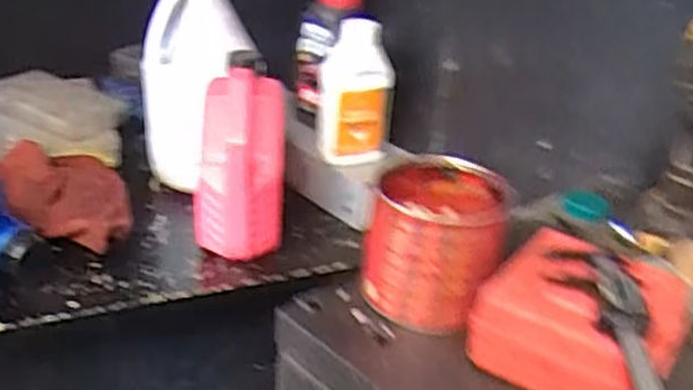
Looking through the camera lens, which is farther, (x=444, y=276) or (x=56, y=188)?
(x=56, y=188)

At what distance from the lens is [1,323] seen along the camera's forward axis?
78.7cm

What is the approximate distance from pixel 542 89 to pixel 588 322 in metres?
0.575

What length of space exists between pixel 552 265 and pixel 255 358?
514 mm

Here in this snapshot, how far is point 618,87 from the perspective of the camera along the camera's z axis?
0.814 meters

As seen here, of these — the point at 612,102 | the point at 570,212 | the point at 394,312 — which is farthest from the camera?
the point at 612,102

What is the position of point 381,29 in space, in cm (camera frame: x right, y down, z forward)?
(4.4, -20.3, 93.5)

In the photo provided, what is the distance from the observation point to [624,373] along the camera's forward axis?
0.429 m

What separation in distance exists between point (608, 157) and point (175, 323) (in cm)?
53.3

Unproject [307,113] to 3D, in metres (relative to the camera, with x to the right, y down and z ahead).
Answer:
(-0.057, -0.121, 1.136)

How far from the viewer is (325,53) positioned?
109.5 cm

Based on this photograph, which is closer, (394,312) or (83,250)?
(394,312)

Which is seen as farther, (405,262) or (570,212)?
(570,212)

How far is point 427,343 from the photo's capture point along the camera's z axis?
1.751 ft

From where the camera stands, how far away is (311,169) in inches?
39.26

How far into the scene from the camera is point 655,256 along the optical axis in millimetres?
662

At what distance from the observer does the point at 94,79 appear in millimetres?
1238

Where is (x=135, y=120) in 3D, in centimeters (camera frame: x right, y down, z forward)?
(-33.5, -11.8, 122.7)

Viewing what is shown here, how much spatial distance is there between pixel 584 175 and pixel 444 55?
23.1 cm

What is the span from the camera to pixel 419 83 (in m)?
1.003

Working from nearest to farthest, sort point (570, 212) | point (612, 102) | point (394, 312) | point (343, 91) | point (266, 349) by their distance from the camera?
point (394, 312), point (570, 212), point (612, 102), point (266, 349), point (343, 91)

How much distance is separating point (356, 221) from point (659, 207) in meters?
0.442

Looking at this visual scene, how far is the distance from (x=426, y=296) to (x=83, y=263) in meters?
0.502
